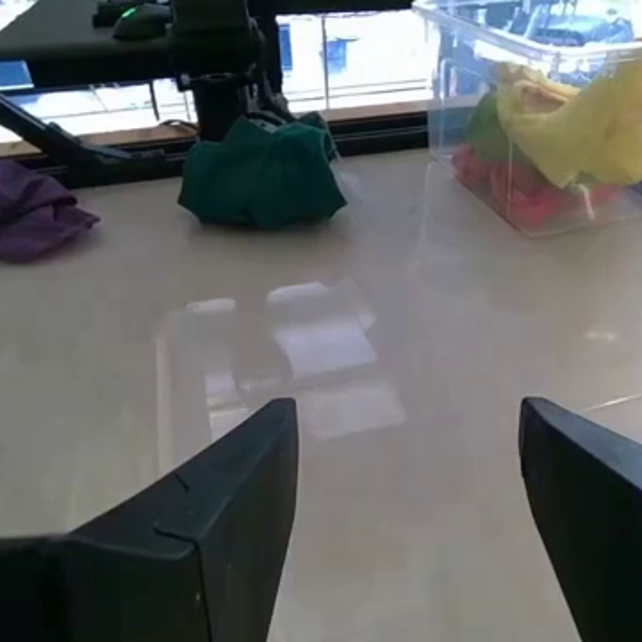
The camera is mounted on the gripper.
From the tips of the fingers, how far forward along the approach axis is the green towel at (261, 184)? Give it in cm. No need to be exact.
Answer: The remaining forward travel before the fingers are even with the green towel at (261, 184) is 39 centimeters.
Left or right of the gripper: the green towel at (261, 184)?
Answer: To grasp the green towel at (261, 184), the jaws have to slide left.
